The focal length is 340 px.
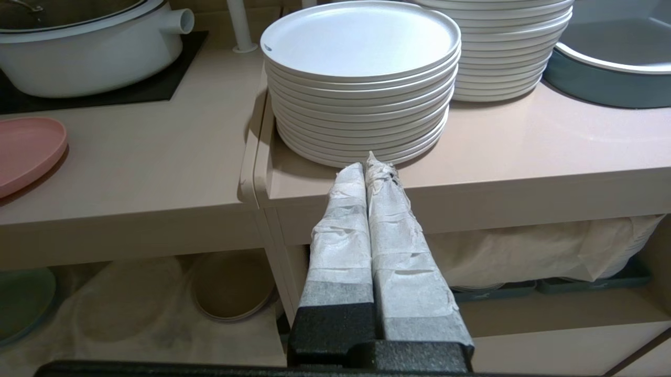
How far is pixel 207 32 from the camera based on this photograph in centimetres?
73.6

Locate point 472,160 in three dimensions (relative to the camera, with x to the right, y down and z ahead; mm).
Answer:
(154, -34, 384)

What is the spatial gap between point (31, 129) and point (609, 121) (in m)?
0.80

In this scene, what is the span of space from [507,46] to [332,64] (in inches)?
9.36

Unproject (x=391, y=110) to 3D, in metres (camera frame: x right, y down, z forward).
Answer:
(0.050, -0.076, 0.321)

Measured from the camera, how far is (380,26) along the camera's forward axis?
0.40m

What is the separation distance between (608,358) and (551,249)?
0.46m

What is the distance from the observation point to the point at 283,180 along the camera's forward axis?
37.4 centimetres

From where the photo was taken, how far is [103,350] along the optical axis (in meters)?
0.67

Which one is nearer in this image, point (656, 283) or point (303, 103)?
point (303, 103)

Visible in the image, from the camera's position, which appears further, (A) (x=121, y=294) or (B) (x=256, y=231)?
(A) (x=121, y=294)

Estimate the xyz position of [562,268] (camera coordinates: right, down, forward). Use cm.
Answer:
(44.3, 15.5, 65.5)

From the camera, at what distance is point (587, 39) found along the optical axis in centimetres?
58.8

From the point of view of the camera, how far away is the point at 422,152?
15.17 inches

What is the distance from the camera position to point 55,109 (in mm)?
530

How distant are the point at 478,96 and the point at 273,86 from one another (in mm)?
282

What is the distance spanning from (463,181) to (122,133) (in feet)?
1.49

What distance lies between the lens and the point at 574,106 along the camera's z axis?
1.511 ft

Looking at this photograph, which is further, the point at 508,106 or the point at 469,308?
the point at 469,308

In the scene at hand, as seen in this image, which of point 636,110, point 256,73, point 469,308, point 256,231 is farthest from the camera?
point 469,308

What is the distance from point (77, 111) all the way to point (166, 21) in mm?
212

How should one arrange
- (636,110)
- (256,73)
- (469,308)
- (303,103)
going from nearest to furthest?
(303,103), (636,110), (256,73), (469,308)

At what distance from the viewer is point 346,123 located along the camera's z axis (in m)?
0.33
